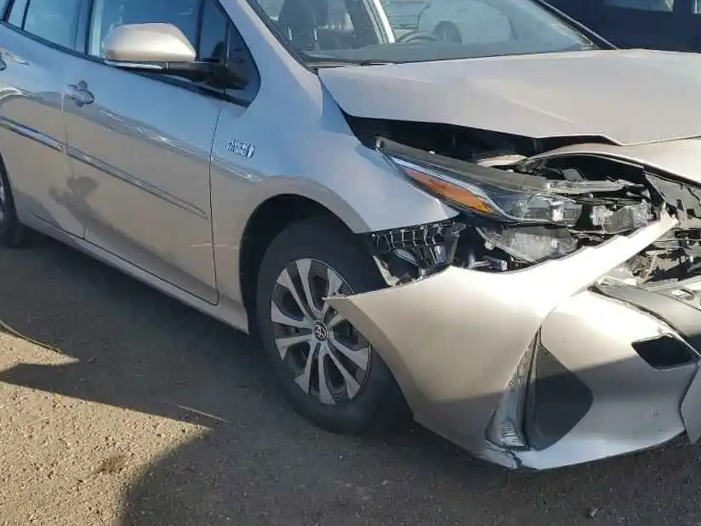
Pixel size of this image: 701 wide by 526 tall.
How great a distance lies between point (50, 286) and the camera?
5.11 metres

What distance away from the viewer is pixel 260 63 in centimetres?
347

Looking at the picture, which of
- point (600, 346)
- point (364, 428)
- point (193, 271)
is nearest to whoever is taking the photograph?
point (600, 346)

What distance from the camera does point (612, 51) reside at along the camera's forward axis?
393cm

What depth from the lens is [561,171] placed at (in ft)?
9.58

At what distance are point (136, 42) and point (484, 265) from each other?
1601mm

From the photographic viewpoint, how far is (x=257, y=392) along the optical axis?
3784 mm

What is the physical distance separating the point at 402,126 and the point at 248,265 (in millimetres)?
872

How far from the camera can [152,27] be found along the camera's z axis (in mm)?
3636

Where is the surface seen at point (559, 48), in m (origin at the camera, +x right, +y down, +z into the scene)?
(0.89, -0.92, 4.11)

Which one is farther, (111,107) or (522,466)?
(111,107)

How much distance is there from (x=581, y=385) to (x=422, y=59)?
145 centimetres

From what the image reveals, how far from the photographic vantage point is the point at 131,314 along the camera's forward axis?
4687 millimetres

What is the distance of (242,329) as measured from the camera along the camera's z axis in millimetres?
3724

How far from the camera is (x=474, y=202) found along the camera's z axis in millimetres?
2767

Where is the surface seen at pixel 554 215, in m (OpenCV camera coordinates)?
(0.58, -0.13, 2.76)

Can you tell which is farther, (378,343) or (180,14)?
(180,14)

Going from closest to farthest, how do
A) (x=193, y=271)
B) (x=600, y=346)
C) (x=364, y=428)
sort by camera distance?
(x=600, y=346)
(x=364, y=428)
(x=193, y=271)

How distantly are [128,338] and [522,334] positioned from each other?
2.22m

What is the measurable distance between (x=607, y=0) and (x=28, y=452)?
6.73 metres

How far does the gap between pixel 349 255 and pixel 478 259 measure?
458 millimetres

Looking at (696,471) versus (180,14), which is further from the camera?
(180,14)

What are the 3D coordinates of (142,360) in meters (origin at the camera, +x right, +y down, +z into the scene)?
(-0.86, 0.40, 4.14)
